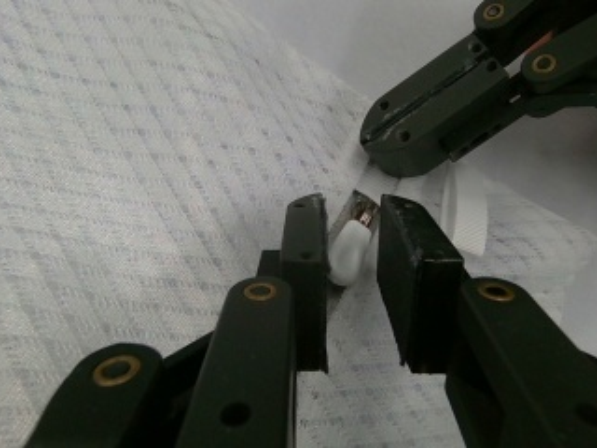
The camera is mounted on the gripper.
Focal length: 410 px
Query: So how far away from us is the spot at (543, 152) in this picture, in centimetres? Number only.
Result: 15.8
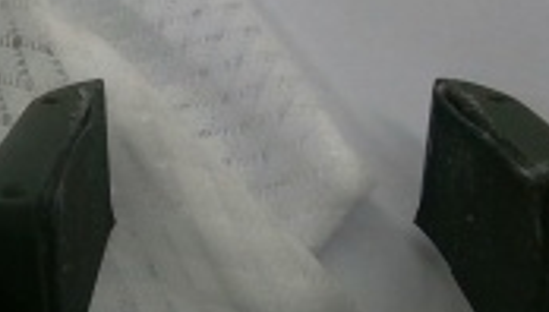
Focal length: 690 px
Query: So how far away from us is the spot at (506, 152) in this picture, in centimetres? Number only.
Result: 7.8
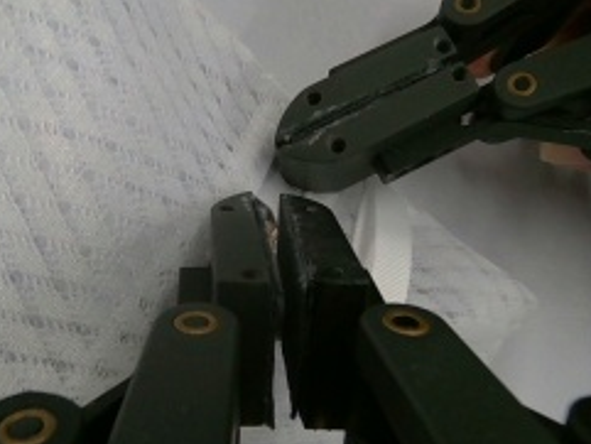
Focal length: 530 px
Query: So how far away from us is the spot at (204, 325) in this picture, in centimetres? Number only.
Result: 6.9
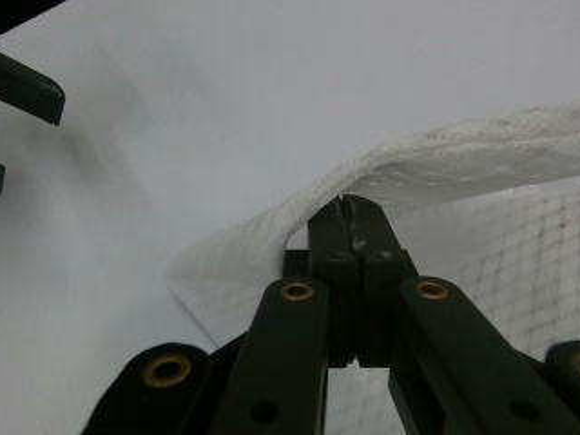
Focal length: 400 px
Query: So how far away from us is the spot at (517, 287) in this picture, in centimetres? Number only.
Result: 16.0
